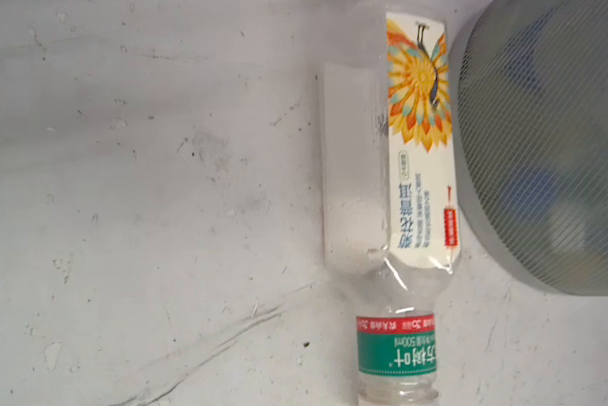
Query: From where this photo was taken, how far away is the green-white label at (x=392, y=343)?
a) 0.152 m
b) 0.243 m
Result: b
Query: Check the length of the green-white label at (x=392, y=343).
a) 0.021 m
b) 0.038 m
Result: b
